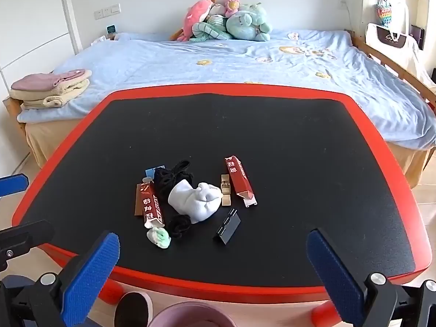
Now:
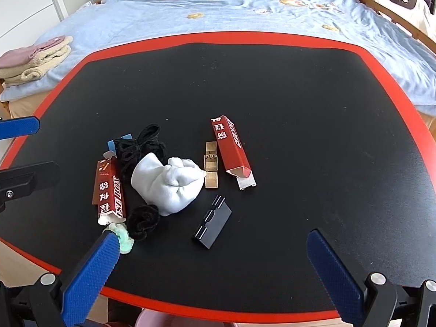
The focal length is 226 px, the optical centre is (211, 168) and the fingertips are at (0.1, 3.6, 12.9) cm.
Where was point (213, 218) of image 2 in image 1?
[228, 223]
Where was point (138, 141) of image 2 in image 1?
[174, 171]
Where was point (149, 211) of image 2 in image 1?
[184, 218]
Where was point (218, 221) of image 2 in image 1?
[232, 226]
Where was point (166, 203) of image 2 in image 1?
[197, 213]
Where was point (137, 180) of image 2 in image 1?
[175, 198]
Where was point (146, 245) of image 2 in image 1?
[178, 243]
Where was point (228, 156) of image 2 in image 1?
[238, 184]
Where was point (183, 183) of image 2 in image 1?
[210, 199]
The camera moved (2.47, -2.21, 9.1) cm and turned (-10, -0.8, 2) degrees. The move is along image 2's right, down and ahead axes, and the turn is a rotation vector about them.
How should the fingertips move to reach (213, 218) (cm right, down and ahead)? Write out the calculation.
Match in image 1: (228, 223)
Lens distortion: small
With the camera's turn undone = (228, 223) rotated by (10, 0.8, -2) degrees = (232, 182)
Parallax in y = 182 - 218 = -36 px
Pixels from centre = 182 - 168 = 14 px
Depth = (focal length · move down - pixels from centre · move ahead) / parallax = (226 · (-2.21) - 14 · 9.1) / (-36) = (-499.46 - 127.4) / (-36) = -626.86 / (-36) = 17.4 cm
Right of the camera = (x - centre x) · depth / focal length = (213 - 211) · 17.4 / 226 = 0.2 cm
Down from the camera = (y - centre y) · depth / focal length = (218 - 168) · 17.4 / 226 = 3.8 cm
From the fingertips = (right, down, depth) - fingertips = (0.2, 3.8, 17.4) - (0.1, 3.6, 12.9) = (0.1, 0.2, 4.5) cm
Would closing now pinch that exact spot? no
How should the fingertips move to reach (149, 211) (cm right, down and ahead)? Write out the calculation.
Match in image 1: (184, 218)
Lens distortion: small
With the camera's turn undone = (184, 218) rotated by (10, 0.8, -2) degrees = (189, 179)
Parallax in x = 189 - 149 = 40 px
Pixels from centre = 189 - 211 = -22 px
Depth = (focal length · move right - pixels from centre · move ahead) / parallax = (226 · 2.47 - (-22) · 9.1) / 40 = (558.22 - (-200.2)) / 40 = 758.42 / 40 = 19.0 cm
Right of the camera ≈ -5.4 cm
Down from the camera ≈ 3.7 cm
From the fingertips = (right, down, depth) - fingertips = (-5.4, 3.7, 19.0) - (0.1, 3.6, 12.9) = (-5.5, 0.1, 6.1) cm
Would closing now pinch that exact spot? no
